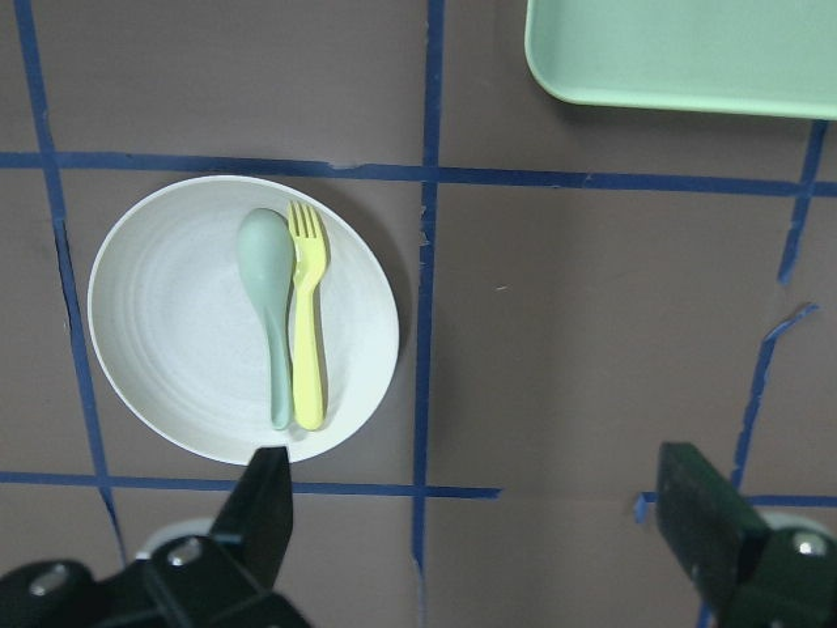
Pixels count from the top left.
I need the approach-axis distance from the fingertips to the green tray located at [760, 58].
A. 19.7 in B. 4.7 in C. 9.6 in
C.
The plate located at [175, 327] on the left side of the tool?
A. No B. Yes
B.
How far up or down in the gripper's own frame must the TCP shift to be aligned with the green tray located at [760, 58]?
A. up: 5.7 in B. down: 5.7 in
A.
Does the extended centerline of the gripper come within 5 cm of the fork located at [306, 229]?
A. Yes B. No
B.
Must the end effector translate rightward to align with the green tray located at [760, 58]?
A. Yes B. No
A.
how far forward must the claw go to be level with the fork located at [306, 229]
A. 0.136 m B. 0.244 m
B.
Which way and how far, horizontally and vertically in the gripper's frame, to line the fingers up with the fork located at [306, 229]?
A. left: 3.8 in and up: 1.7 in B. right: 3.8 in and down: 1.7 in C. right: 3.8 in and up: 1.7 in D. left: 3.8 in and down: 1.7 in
A.
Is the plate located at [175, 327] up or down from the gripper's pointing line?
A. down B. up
A.
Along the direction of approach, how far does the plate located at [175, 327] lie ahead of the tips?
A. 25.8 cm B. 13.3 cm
A.
